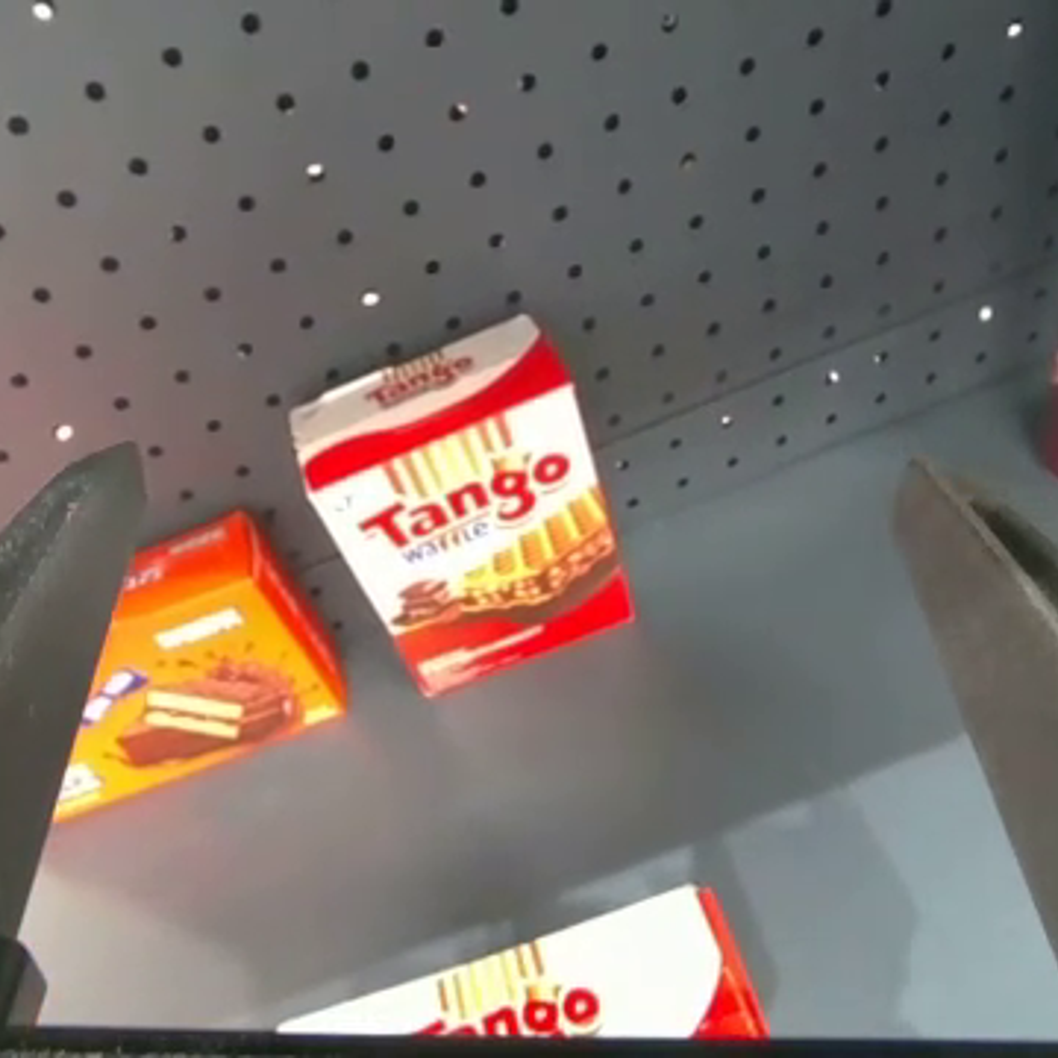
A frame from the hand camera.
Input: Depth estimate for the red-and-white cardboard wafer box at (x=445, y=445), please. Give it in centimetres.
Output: The red-and-white cardboard wafer box at (x=445, y=445) appears at a camera distance of 30.1 cm.
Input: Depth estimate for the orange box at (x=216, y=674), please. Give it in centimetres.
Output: The orange box at (x=216, y=674) appears at a camera distance of 35.3 cm.
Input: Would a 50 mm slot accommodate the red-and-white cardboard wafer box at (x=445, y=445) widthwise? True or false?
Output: false
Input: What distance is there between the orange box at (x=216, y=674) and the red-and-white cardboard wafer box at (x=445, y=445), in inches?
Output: Measured in 3D, the distance from the orange box at (x=216, y=674) to the red-and-white cardboard wafer box at (x=445, y=445) is 4.9 in.
